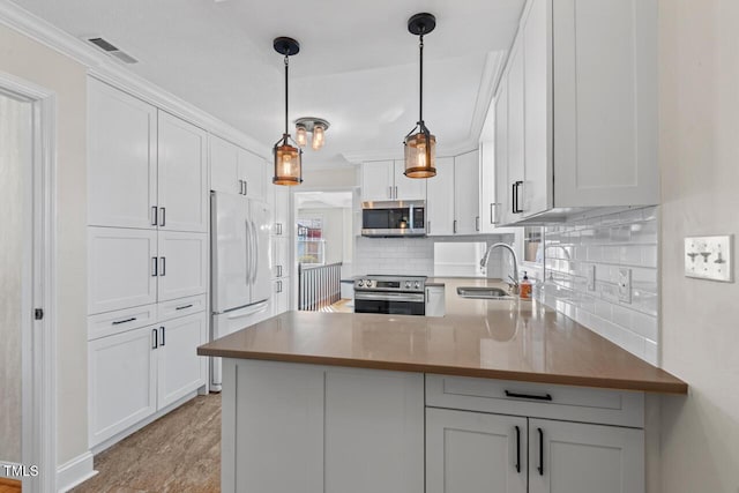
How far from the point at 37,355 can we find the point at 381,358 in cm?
184

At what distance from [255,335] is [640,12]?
1.79 metres

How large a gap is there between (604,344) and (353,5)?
166 cm

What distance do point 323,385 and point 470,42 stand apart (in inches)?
66.2

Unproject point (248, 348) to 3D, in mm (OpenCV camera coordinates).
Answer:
(-452, 380, 1354)

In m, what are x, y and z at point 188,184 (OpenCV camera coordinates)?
(-1.46, -0.50, 2.93)

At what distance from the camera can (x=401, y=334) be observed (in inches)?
61.9

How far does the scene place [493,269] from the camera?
4.11m

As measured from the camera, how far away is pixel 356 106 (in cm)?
292

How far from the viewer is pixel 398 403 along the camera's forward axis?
1273mm

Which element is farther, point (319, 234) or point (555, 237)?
point (319, 234)

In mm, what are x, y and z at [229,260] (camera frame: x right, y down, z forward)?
(-1284, 127, 3311)

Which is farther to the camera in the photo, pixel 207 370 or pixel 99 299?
pixel 207 370

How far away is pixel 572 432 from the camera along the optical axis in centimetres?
114

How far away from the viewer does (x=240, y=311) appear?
3482 mm

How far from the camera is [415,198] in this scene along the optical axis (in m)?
4.14

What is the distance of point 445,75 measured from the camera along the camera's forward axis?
7.69ft

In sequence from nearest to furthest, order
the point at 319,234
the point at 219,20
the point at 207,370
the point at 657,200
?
the point at 657,200 < the point at 219,20 < the point at 207,370 < the point at 319,234

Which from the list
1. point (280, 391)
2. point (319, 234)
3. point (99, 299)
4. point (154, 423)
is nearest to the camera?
point (280, 391)

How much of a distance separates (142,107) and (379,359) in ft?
8.00

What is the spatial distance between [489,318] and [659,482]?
37.0 inches

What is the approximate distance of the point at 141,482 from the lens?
2018 millimetres

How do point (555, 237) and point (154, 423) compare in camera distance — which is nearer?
point (555, 237)
